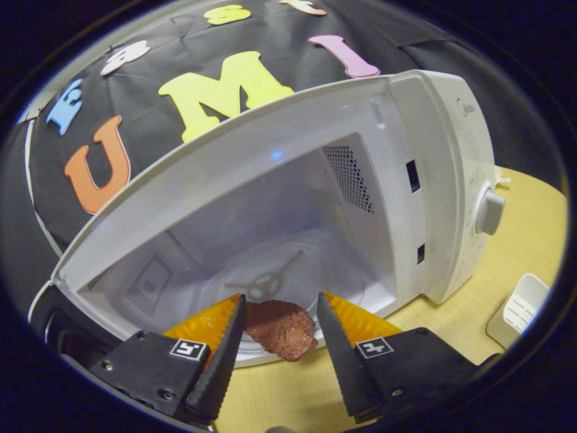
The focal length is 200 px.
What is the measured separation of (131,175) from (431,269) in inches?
26.95

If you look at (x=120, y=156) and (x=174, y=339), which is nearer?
(x=174, y=339)

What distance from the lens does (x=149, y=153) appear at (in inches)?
16.27

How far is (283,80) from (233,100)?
178 millimetres

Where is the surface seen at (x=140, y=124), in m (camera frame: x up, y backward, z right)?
(0.321, -0.384, -0.433)

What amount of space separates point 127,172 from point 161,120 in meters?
0.203

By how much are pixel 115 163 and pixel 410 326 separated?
0.775 meters

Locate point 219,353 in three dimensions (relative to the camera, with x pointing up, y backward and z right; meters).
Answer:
(-0.067, -0.059, -0.029)

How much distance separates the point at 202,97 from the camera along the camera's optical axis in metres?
0.432

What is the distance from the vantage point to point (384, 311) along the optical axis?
0.576ft

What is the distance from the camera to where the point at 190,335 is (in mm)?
69

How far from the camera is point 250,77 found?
1.463ft

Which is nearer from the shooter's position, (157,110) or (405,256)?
(405,256)

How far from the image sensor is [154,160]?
425 millimetres

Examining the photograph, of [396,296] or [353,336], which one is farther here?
[396,296]

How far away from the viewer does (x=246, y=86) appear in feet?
1.481

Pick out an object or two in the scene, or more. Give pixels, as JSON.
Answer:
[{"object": "white microwave oven", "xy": [440, 180]}, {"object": "clear glass turntable plate", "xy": [307, 264]}]

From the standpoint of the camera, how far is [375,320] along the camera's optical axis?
0.294 feet
